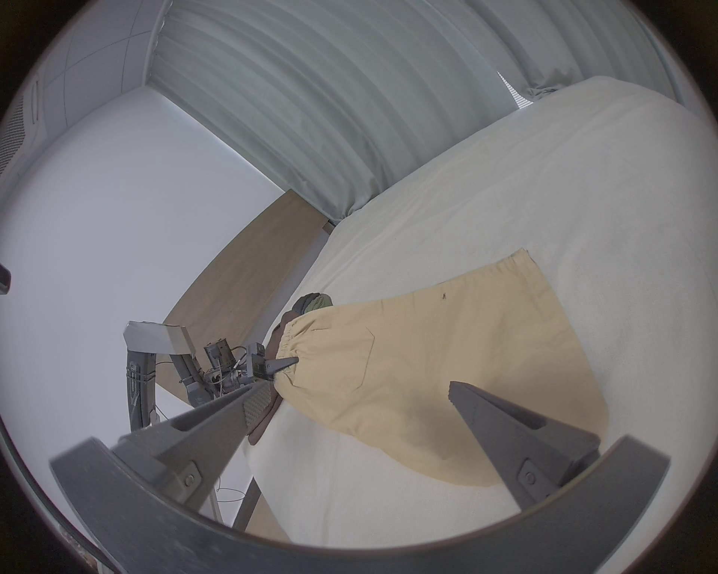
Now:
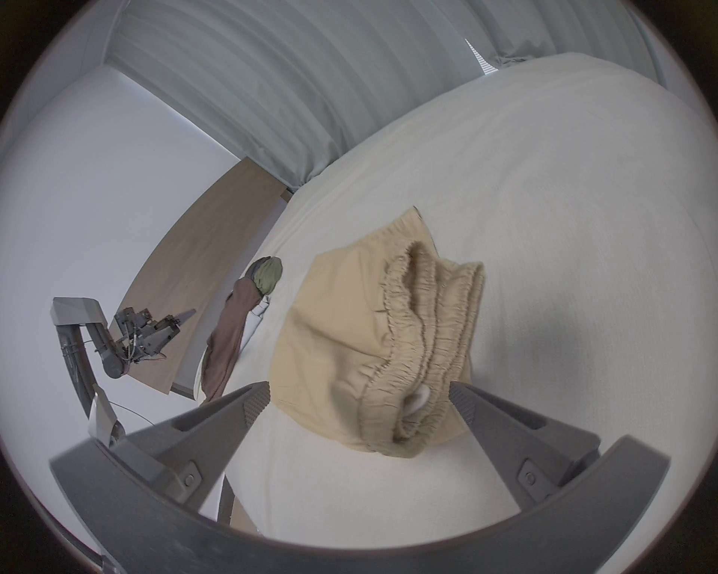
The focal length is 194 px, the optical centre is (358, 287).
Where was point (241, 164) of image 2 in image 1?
[285, 196]
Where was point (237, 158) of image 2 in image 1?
[281, 190]
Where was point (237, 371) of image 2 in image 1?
[287, 403]
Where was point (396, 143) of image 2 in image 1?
[443, 187]
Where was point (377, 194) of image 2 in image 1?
[434, 246]
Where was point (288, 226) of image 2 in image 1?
[334, 261]
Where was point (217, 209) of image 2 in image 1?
[263, 239]
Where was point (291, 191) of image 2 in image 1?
[332, 223]
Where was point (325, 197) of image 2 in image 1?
[373, 238]
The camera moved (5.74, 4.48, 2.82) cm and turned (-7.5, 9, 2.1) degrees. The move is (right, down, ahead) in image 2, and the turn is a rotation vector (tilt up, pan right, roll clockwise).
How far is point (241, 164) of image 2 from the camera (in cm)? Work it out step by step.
Match in image 1: (285, 196)
Lens distortion: too large to triangulate
Estimated depth ≈ 108.4 cm
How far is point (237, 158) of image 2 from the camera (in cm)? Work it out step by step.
Match in image 1: (281, 190)
Lens distortion: too large to triangulate
Estimated depth ≈ 112.2 cm
